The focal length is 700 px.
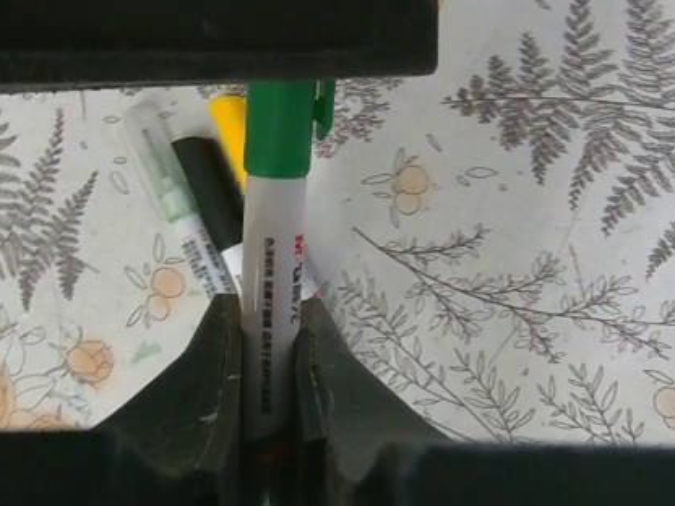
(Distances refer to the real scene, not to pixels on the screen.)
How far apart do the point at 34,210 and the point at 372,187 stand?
12.9cm

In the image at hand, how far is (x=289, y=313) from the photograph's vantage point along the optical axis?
0.126 metres

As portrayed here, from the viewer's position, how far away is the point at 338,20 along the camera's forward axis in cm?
10.1

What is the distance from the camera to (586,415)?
0.763 ft

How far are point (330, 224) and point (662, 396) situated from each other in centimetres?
11.8

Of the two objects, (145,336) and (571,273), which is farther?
(145,336)

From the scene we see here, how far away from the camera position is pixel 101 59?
80 mm

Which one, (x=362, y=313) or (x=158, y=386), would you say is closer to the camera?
(x=158, y=386)

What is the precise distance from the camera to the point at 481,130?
0.761 ft

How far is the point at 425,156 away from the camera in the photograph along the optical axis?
0.772ft

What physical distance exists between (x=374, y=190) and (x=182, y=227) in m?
0.067

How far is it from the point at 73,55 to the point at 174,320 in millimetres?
183

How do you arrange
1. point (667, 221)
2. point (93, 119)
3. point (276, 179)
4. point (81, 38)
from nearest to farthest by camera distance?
1. point (81, 38)
2. point (276, 179)
3. point (667, 221)
4. point (93, 119)

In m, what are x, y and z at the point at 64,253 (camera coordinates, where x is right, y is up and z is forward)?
(-0.104, 0.000, 0.259)

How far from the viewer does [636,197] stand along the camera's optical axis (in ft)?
0.741

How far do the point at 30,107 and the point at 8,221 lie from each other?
45mm

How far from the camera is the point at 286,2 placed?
0.316ft

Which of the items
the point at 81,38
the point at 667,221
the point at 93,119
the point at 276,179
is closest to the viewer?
the point at 81,38

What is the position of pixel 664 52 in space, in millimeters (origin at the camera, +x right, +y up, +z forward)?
(100, 62, 222)

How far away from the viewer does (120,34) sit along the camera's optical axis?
8.5 cm

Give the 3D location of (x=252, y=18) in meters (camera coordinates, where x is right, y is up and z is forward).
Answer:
(-0.012, 0.032, 0.094)

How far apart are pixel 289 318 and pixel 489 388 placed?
0.130 meters

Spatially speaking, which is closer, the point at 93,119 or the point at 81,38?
the point at 81,38
